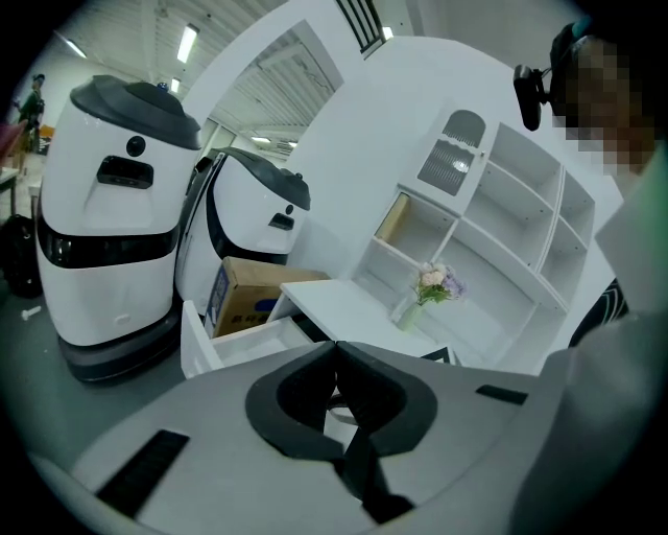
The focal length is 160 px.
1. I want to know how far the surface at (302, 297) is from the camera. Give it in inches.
16.1 in, roughly.
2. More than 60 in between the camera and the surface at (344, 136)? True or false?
False.
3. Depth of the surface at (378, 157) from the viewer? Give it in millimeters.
Close to 927 mm.
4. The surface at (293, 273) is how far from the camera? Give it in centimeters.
Around 73.0 cm.
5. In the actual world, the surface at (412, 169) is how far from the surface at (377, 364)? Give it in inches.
About 30.9 in, straight-line.
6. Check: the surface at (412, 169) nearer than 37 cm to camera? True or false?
False.
